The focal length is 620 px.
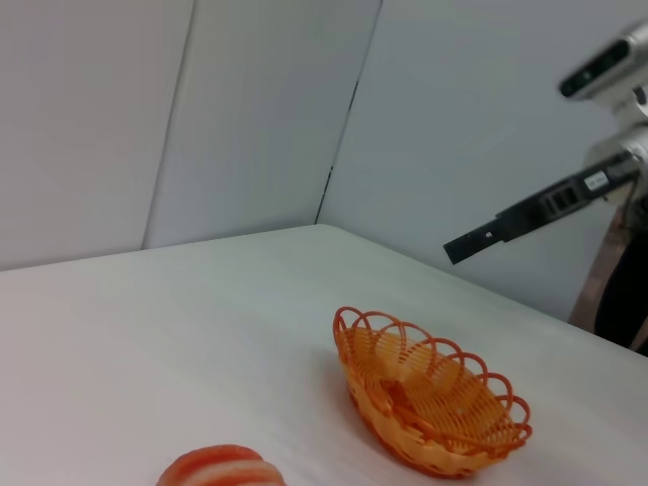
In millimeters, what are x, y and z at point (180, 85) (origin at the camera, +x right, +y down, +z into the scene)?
(-127, -150, 579)

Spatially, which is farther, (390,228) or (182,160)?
(390,228)

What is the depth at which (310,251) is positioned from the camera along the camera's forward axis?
31.08 inches

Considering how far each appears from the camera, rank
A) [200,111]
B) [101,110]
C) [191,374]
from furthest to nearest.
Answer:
[200,111] > [101,110] > [191,374]

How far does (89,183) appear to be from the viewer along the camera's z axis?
53.0 cm

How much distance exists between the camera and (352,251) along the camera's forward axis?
2.786 feet

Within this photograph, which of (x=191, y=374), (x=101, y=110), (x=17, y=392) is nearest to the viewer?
(x=17, y=392)

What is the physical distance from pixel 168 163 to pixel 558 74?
49.7cm

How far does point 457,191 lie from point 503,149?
83 mm

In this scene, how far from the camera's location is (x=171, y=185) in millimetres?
624

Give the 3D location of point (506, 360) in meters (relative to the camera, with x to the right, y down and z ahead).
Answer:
(0.188, 0.114, 0.617)

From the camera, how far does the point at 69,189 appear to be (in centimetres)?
51.5

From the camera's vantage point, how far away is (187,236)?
68.1cm

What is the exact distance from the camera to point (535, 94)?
79.4 centimetres

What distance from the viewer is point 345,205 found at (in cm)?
94.6

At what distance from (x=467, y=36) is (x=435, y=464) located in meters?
0.623

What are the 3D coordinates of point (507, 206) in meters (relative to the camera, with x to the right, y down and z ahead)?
(0.255, -0.054, 0.828)

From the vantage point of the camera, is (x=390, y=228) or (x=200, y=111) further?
(x=390, y=228)

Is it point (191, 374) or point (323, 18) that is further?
point (323, 18)

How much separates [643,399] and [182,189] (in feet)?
1.693

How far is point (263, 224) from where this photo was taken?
2.691 ft

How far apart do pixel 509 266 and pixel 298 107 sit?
35.4cm

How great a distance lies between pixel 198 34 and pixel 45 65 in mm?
165
